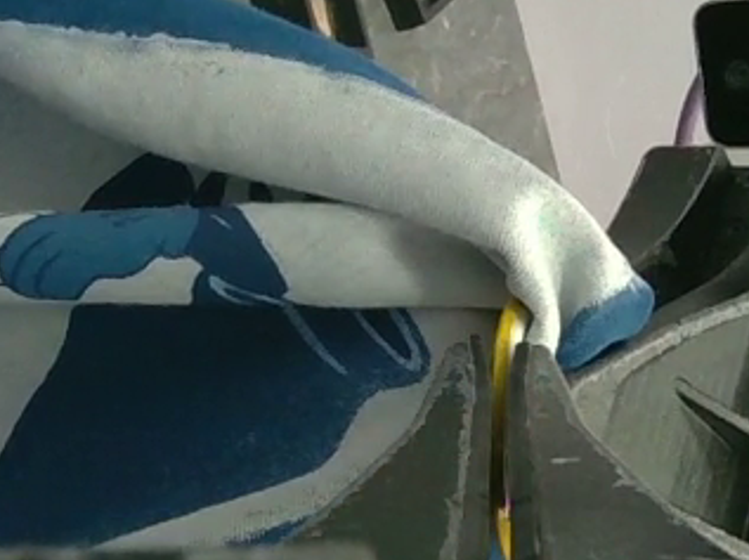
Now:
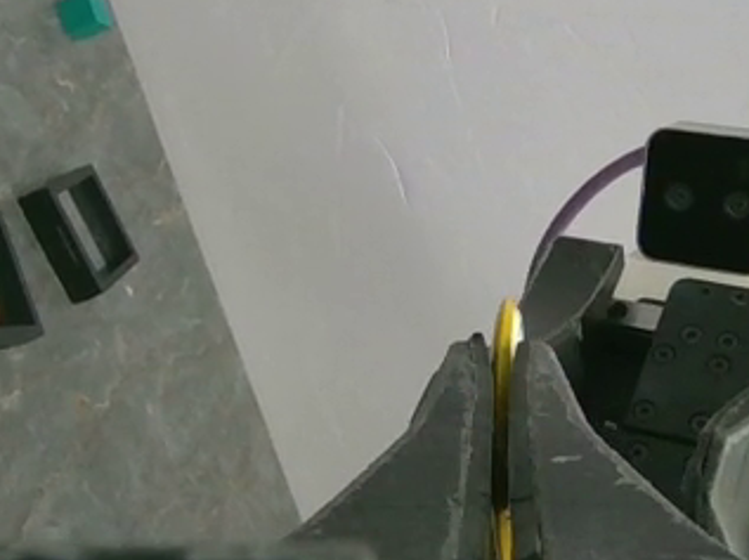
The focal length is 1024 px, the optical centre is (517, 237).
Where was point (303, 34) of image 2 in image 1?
out of view
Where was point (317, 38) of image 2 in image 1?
out of view
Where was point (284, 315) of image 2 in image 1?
[586, 65]
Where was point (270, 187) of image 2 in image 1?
out of view
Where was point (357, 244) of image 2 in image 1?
out of view
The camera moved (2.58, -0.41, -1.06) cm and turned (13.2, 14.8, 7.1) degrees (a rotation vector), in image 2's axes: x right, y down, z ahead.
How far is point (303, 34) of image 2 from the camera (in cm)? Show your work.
In image 1: out of view, so can't triangulate
Depth ~ 84.6 cm
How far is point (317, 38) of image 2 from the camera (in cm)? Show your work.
In image 1: out of view, so can't triangulate
Depth ~ 84.5 cm
